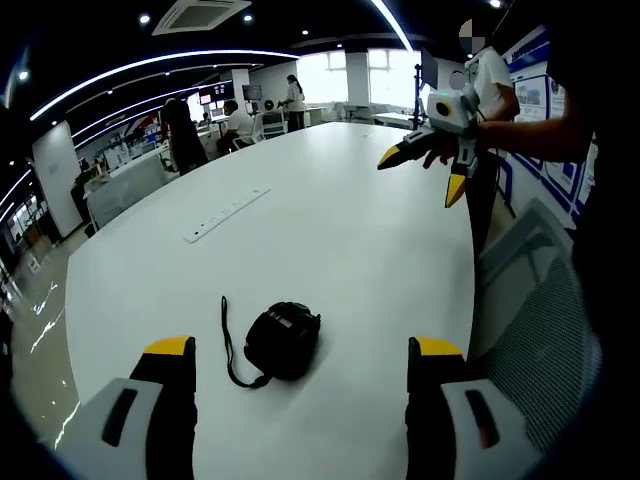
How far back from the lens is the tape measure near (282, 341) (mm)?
194

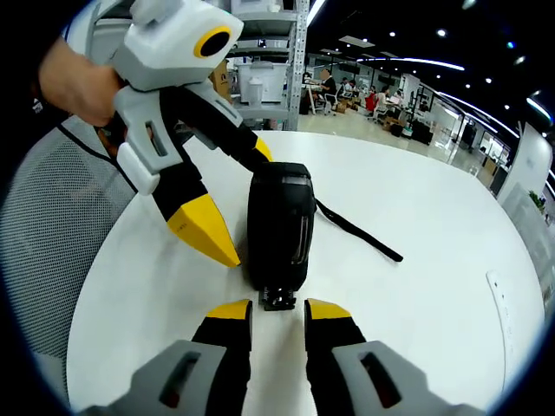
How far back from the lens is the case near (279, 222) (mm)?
113

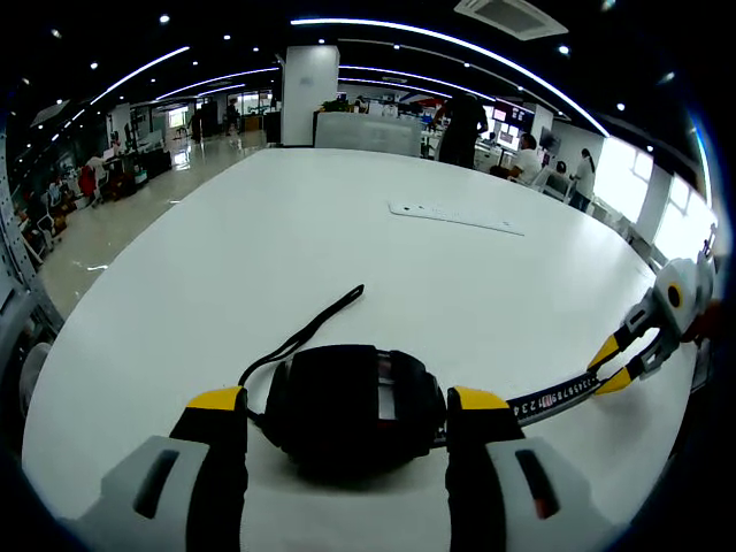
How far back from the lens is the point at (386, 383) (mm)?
93

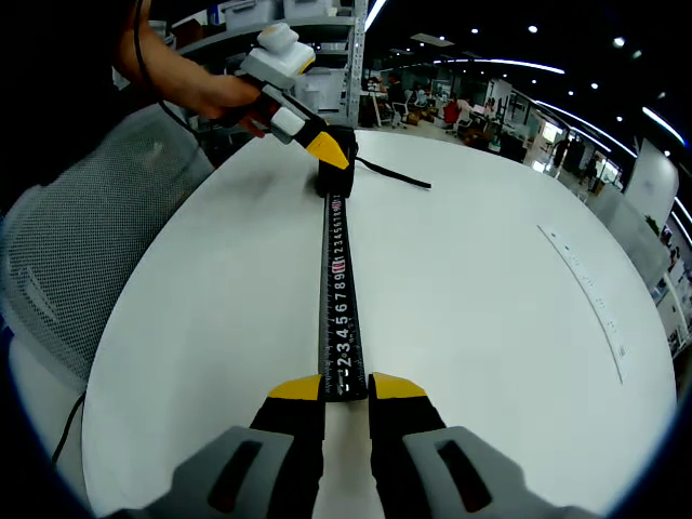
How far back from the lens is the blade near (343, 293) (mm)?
164

